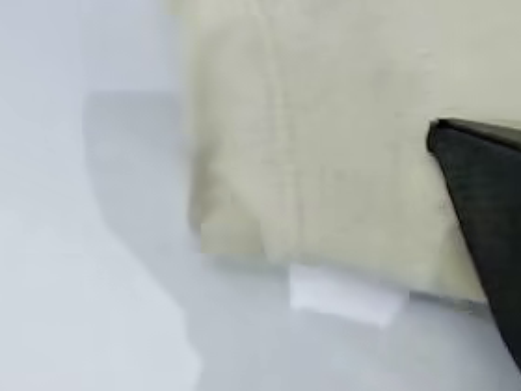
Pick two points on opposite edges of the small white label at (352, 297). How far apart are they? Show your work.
Physical size ≈ 2.3 cm
Opposite edges: (290, 284), (400, 308)
Apparent size = sqrt((400 - 290)^2 + (308 - 284)^2) = 113 px
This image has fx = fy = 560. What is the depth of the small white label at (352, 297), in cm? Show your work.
Distance = focal length * physical size / apparent size = 560 * 2.3 / 113 = 11.4 cm
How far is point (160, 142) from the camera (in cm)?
14.0
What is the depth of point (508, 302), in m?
0.08
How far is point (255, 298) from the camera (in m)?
0.12
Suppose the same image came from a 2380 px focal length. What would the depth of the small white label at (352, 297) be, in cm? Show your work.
Distance = focal length * physical size / apparent size = 2380 * 2.3 / 113 = 48.4 cm
